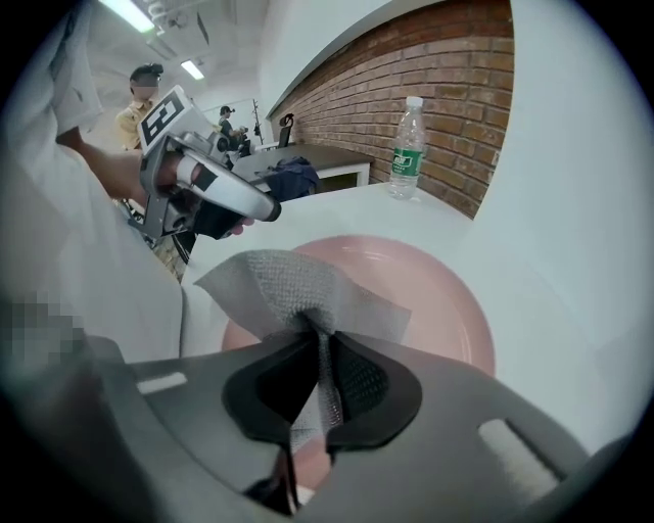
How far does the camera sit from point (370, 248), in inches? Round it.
8 inches
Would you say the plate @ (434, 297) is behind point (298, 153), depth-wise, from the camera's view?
no
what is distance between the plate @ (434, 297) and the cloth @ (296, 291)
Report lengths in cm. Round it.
16 centimetres
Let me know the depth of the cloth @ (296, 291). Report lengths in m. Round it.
0.09 metres
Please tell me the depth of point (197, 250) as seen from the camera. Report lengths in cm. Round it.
27 centimetres
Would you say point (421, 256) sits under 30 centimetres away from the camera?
yes
